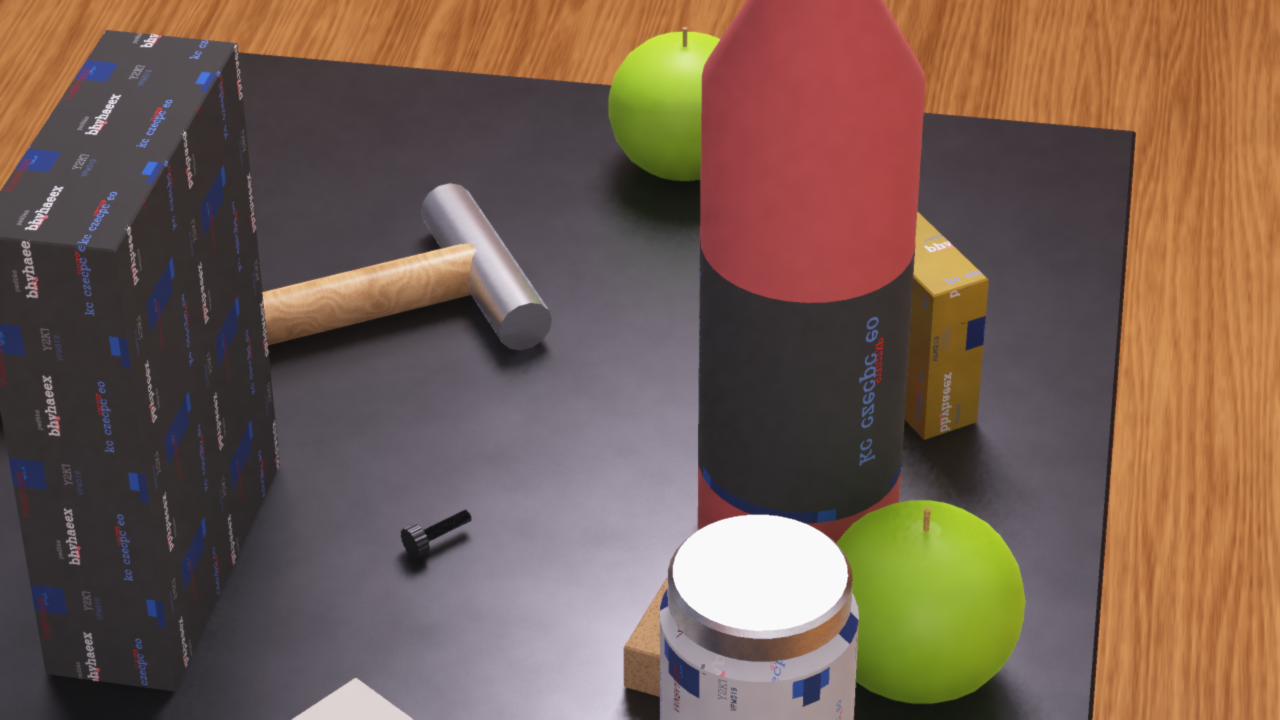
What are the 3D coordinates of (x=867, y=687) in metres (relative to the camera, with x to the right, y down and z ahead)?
(0.092, 0.133, 1.203)

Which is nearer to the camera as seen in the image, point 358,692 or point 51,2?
point 358,692

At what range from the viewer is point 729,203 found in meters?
1.170

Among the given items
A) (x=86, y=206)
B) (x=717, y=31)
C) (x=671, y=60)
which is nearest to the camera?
(x=86, y=206)

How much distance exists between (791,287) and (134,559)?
0.284 metres

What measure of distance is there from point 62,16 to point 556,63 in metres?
0.486

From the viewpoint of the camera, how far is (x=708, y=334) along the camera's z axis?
122.4 centimetres

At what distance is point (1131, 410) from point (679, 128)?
0.968 metres

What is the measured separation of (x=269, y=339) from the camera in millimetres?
1406

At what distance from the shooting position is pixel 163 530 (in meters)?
1.187

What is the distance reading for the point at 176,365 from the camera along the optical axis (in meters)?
1.180

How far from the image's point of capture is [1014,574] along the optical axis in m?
1.195

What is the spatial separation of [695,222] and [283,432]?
0.255 m

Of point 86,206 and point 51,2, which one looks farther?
point 51,2

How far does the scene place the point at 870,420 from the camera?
122.7cm

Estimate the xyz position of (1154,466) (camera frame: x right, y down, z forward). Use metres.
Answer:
(0.400, 0.083, 2.307)

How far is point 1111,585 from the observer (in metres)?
2.197
